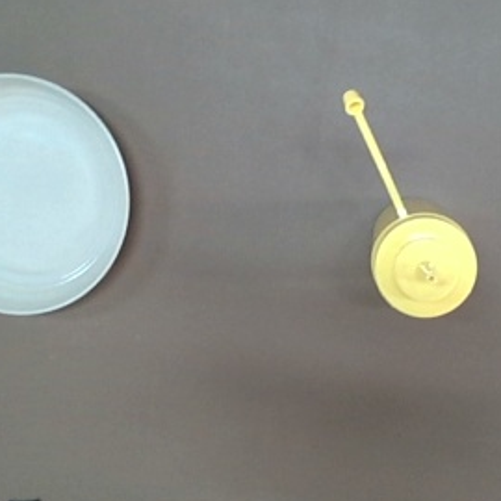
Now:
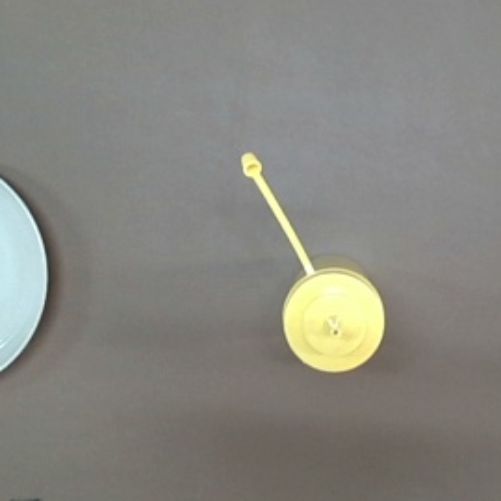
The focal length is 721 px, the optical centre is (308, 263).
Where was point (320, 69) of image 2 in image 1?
[414, 5]
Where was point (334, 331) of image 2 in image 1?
[430, 277]
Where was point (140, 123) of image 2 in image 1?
[226, 54]
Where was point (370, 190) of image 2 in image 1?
[458, 134]
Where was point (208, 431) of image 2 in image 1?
[280, 367]
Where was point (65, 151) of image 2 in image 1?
[151, 80]
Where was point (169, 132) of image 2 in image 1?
[256, 65]
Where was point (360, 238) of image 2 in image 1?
[445, 183]
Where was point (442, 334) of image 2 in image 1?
out of view
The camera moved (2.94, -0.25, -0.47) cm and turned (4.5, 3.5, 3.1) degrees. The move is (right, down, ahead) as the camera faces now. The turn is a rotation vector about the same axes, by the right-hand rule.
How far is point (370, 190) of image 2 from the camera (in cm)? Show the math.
Same point in image 1: (458, 134)
Lens distortion: small
Corrected for the turn = (458, 134) rotated by (-4.5, -3.5, -3.1) degrees = (406, 186)
Disparity in x = 406 - 370 = 36 px
Pixels from centre = 406 - 308 = 98 px
Depth = (focal length * move right - pixels from centre * move ahead) / disparity = (721 * 2.94 - 98 * (-0.47)) / 36 = (2119.74 - (-46.06)) / 36 = 2165.8 / 36 = 60.2 cm
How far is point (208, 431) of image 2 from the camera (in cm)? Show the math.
Same point in image 1: (280, 367)
Lens distortion: small
Corrected for the turn = (280, 367) rotated by (-4.5, -3.5, -3.1) degrees = (242, 429)
Disparity in x = 242 - 208 = 34 px
Pixels from centre = 242 - 308 = -66 px
Depth = (focal length * move right - pixels from centre * move ahead) / disparity = (721 * 2.94 - (-66) * (-0.47)) / 34 = (2119.74 - 31.02) / 34 = 2088.72 / 34 = 61.4 cm
